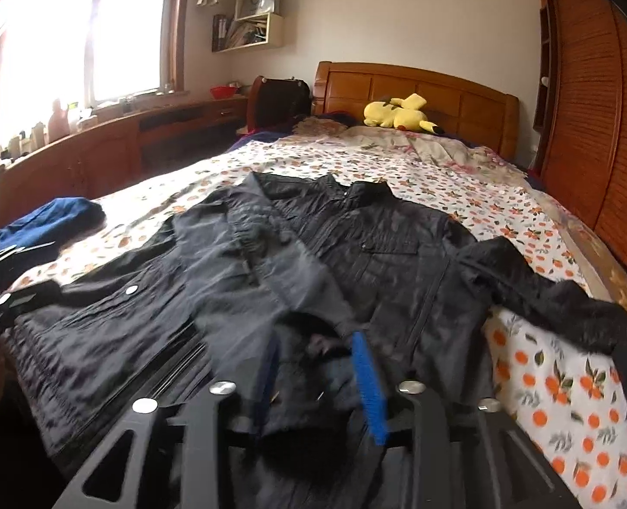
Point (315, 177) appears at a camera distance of 719 mm.
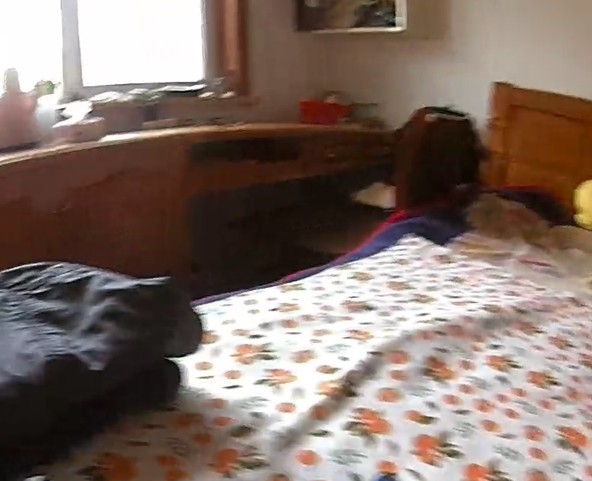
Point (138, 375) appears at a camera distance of 481 mm.
